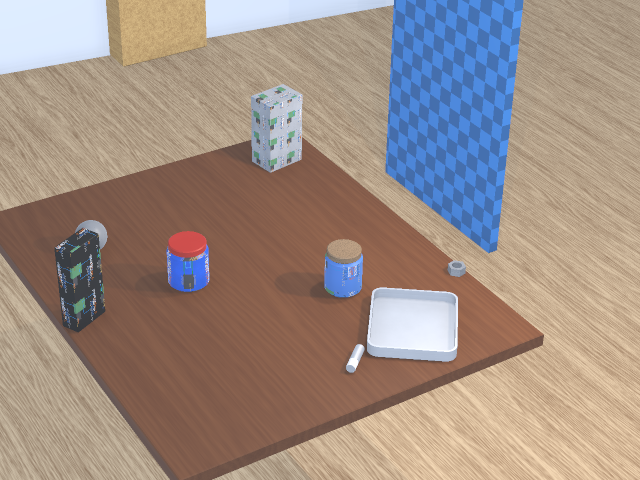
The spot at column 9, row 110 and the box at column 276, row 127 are 6.4 feet apart.
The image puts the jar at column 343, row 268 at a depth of 8.7 feet.
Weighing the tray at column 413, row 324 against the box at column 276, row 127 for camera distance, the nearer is the tray.
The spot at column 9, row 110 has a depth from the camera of 15.6 feet.
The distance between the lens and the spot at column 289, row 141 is 10.2 feet.
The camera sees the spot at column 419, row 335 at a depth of 8.5 feet.
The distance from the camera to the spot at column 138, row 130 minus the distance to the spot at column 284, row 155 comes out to 5.0 feet.
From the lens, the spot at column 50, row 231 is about 9.5 feet away.
